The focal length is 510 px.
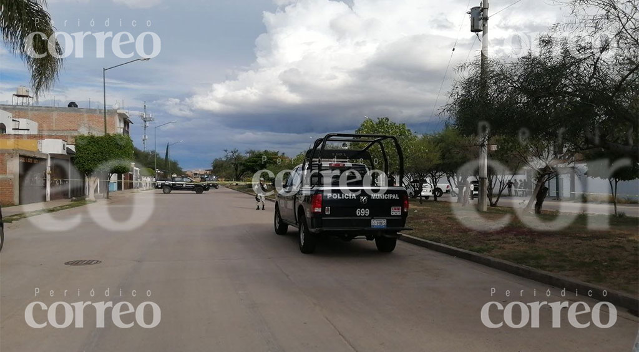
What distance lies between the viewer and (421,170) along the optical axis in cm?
3097

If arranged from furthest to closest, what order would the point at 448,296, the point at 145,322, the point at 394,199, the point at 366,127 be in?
the point at 366,127
the point at 394,199
the point at 448,296
the point at 145,322

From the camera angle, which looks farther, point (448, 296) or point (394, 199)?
point (394, 199)

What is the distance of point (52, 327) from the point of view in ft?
18.2

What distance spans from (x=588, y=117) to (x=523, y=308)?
338cm

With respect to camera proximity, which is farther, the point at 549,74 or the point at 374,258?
the point at 374,258

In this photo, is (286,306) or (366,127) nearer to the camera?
(286,306)

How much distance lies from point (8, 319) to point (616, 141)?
997 centimetres

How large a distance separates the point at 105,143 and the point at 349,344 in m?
30.8

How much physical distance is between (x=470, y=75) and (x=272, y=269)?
5.30 metres

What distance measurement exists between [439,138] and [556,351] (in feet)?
94.1

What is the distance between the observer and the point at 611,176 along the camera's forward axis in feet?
64.5

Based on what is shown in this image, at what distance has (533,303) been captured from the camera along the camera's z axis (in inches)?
262

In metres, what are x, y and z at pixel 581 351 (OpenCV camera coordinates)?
(2.48, 1.67, 4.87)

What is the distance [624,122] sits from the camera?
798 centimetres

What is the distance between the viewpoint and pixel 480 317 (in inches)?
236

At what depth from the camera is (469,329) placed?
5.52 m

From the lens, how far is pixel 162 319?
19.1ft

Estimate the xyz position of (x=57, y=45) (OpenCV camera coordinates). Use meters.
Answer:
(-6.33, -3.14, 12.38)

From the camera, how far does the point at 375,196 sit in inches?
400

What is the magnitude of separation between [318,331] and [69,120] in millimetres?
63662

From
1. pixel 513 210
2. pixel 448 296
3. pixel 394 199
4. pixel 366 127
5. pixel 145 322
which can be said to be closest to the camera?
pixel 145 322

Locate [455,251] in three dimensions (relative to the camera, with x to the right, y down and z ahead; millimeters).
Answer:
(2801, 1565, 10586)
